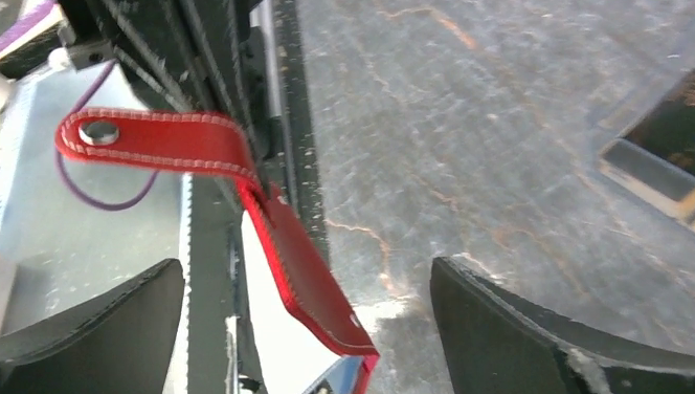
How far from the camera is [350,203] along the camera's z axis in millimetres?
404

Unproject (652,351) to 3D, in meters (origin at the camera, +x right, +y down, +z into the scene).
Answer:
(0.052, 0.027, 0.081)

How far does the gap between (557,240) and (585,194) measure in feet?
0.129

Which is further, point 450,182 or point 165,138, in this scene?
point 450,182

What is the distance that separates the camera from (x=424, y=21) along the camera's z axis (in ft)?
1.521

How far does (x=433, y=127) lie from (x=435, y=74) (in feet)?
0.188

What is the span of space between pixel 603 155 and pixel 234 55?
10.53 inches

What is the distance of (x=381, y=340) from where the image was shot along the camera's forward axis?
0.341 m

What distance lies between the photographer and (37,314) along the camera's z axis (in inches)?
19.66

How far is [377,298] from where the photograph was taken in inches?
14.06

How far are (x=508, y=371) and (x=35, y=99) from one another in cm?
87.3

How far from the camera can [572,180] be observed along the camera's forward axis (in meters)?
0.341

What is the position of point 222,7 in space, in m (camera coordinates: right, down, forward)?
(-0.041, -0.062, 0.147)

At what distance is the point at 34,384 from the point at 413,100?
0.396 meters

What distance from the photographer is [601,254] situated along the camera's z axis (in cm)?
31.3

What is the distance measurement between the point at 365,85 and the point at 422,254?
7.42 inches

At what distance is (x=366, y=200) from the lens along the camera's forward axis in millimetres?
400

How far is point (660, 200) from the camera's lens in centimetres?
30.1

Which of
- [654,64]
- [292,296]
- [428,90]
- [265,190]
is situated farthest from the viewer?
[428,90]

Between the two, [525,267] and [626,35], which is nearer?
[525,267]

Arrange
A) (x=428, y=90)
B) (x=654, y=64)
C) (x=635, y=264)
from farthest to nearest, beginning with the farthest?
(x=428, y=90), (x=654, y=64), (x=635, y=264)

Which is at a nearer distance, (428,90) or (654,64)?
(654,64)

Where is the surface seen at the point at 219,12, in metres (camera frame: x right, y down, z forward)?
(-0.042, -0.060, 0.147)
